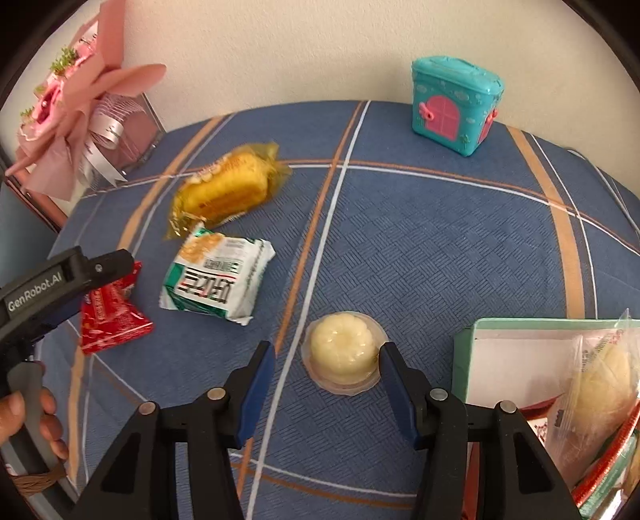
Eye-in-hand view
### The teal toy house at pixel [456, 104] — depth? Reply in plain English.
The estimated depth of the teal toy house at pixel [456, 104] from the camera is 0.15 meters.

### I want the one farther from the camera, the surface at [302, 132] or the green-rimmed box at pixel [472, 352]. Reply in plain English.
When the surface at [302, 132] and the green-rimmed box at pixel [472, 352] are compared by camera distance, the farther is the surface at [302, 132].

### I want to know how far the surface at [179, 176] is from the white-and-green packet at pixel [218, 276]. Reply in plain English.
The segment joining the surface at [179, 176] and the white-and-green packet at pixel [218, 276] has a length of 0.20 meters.

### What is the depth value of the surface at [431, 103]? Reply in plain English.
Measured from the camera, the surface at [431, 103] is 0.17 meters away.

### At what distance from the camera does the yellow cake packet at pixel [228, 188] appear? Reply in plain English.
The camera sees the yellow cake packet at pixel [228, 188] at a depth of 0.16 meters.

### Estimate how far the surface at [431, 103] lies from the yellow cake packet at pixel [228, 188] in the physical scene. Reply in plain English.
From the yellow cake packet at pixel [228, 188] to the surface at [431, 103] it is 0.19 meters.

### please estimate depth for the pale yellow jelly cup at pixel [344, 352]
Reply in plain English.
The pale yellow jelly cup at pixel [344, 352] lies at roughly 0.10 meters from the camera.

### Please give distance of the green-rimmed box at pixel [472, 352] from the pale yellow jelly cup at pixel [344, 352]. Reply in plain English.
Taking depth into account, the green-rimmed box at pixel [472, 352] and the pale yellow jelly cup at pixel [344, 352] are 0.06 meters apart.

